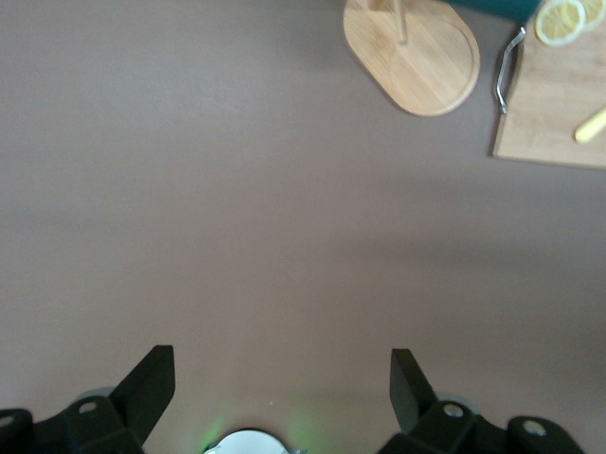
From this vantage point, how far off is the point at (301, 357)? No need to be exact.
~66 cm.
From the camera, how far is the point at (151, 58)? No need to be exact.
~54 cm.
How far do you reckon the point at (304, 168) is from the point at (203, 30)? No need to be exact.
~25 cm.
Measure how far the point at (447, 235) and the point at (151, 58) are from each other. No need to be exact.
~53 cm.
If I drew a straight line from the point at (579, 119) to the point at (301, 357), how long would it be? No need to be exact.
~58 cm.
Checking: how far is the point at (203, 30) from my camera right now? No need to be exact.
~52 cm.
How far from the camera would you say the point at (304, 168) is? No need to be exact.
~57 cm.
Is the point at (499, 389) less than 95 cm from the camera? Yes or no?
Yes.
